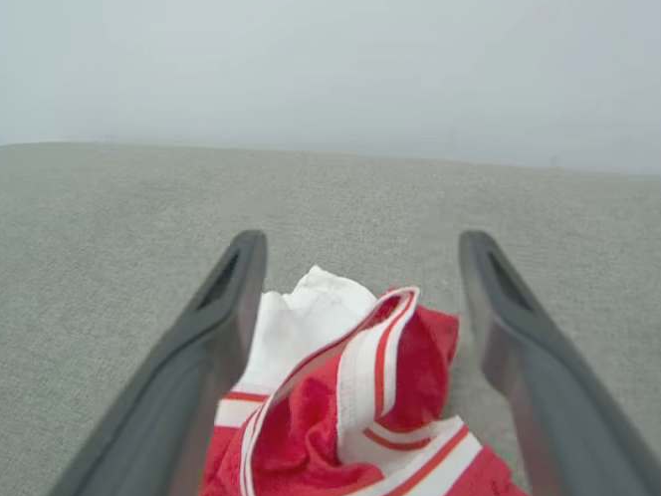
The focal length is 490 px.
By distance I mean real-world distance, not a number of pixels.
How far off is the spot at <165, 70> from the spot at <481, 115>?
Answer: 46.0 centimetres
Quick one: depth of the spot at <550, 198>?
Answer: 38.2 centimetres
What distance is the spot at <592, 444> from the camera at?
Answer: 6.3 centimetres
